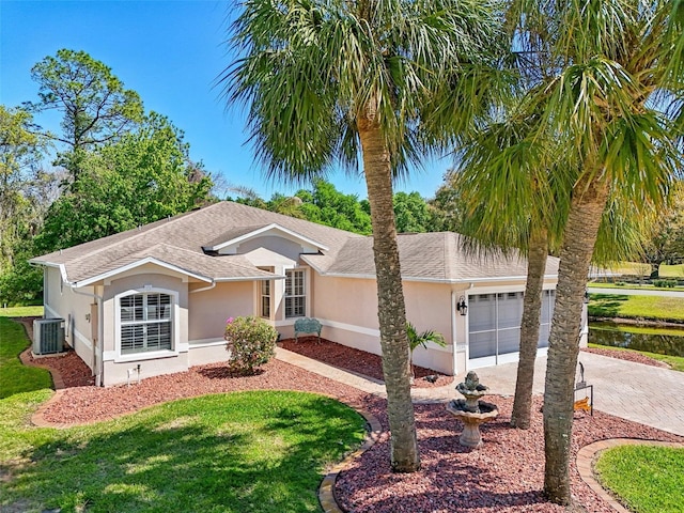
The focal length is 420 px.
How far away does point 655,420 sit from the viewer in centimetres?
892

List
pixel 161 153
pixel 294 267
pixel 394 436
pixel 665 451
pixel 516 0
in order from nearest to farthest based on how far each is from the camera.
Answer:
pixel 516 0
pixel 394 436
pixel 665 451
pixel 294 267
pixel 161 153

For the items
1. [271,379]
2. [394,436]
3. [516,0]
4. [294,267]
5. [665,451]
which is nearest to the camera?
[516,0]

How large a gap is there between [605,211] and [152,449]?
8.95m

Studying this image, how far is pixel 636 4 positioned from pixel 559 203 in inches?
132

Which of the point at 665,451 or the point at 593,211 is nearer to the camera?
the point at 593,211

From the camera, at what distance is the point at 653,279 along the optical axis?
5012 cm

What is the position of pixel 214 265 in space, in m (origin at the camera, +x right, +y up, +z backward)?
(-4.29, -0.31, -13.98)

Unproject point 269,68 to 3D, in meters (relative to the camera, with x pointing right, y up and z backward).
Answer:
(-1.02, 2.65, -5.88)

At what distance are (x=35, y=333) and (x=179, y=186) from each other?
1523cm

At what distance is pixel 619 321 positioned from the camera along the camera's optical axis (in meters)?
29.9

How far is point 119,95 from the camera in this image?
3369 cm

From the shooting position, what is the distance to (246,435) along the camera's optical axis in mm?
7723

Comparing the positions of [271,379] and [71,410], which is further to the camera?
[271,379]

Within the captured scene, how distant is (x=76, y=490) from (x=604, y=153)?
7.95 metres

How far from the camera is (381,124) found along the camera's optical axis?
5648 mm

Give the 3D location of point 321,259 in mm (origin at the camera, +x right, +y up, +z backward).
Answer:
(-899, -115, -17953)

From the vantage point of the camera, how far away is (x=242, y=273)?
13.9 m

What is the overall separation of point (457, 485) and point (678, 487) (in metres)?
3.29

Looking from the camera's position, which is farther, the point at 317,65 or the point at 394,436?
the point at 394,436

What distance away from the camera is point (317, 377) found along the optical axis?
11938 mm

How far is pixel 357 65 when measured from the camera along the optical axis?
16.4 feet

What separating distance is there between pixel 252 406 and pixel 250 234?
823cm
